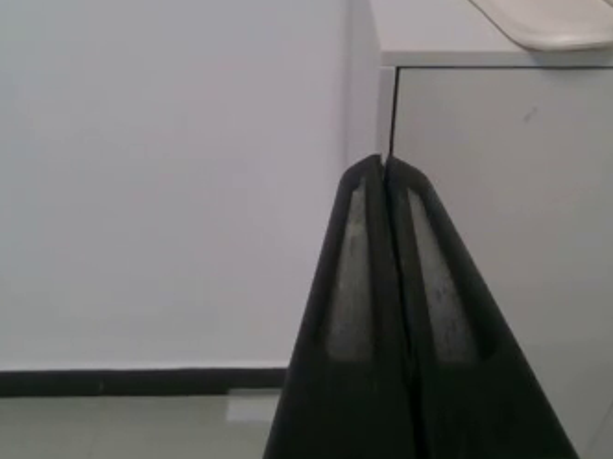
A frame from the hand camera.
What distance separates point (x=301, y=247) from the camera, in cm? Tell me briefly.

From where the picture was taken, point (x=301, y=247) is about 64.6 cm away.

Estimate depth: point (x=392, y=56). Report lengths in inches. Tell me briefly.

The depth of point (x=392, y=56) is 10.5 in.

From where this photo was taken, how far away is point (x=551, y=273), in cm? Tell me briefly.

The range from the camera to point (x=551, y=273) is 36.8 cm.

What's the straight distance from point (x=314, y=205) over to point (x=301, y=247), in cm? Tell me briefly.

The vector from point (x=314, y=205) to point (x=301, y=247) has a length of 6.0 cm.

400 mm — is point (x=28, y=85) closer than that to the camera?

No

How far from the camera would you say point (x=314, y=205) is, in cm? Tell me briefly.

From the viewpoint of this photo, point (x=314, y=205) is 60.7 cm away.

